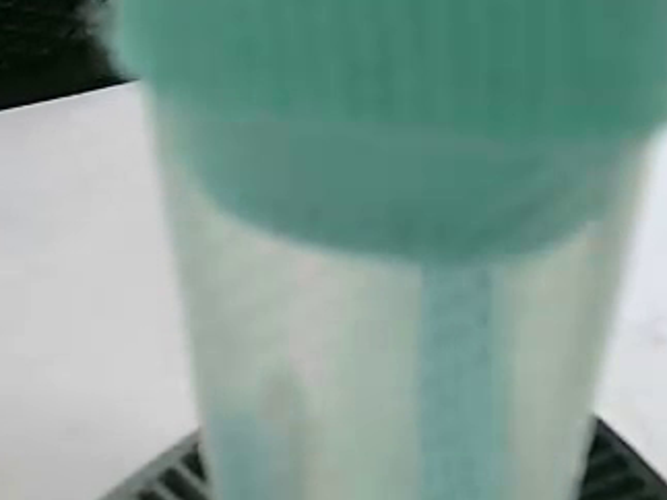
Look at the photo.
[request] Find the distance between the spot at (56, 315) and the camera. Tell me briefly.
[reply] That's 13.5 inches.
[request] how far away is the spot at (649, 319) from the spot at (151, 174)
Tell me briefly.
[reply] 8.5 inches or so.
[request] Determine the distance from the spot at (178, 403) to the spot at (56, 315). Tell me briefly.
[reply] 2.6 inches or so.
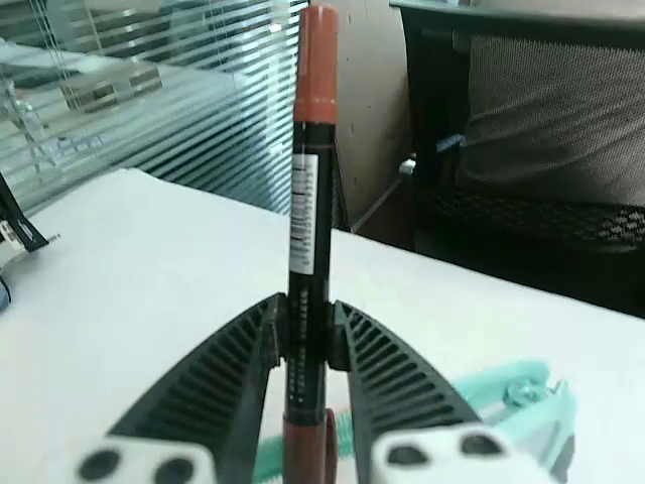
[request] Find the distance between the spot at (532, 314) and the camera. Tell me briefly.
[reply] That's 18.3 inches.
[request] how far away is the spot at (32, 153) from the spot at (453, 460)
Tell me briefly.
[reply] 33.7 inches or so.
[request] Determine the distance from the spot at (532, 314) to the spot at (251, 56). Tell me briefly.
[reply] 34.6 inches or so.
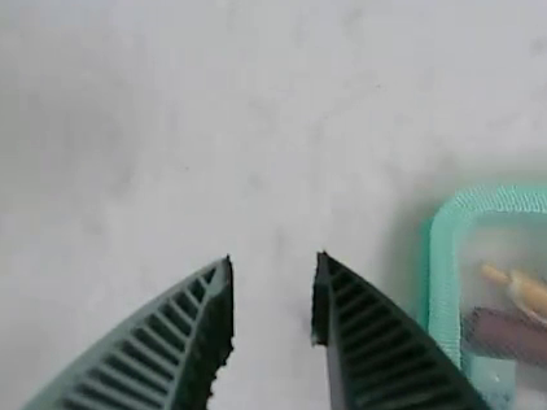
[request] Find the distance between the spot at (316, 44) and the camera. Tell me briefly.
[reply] That's 8.9 inches.
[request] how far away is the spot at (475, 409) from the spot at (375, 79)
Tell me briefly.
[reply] 6.3 inches or so.
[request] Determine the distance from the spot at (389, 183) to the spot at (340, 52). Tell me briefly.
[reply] 2.2 inches or so.
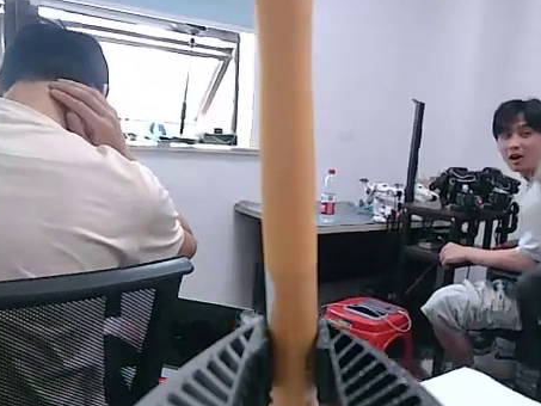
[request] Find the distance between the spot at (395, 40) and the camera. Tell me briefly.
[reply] That's 119.1 inches.
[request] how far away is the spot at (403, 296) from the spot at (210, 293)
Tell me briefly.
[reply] 39.1 inches or so.
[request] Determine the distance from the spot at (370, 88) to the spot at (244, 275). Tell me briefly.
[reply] 48.9 inches or so.
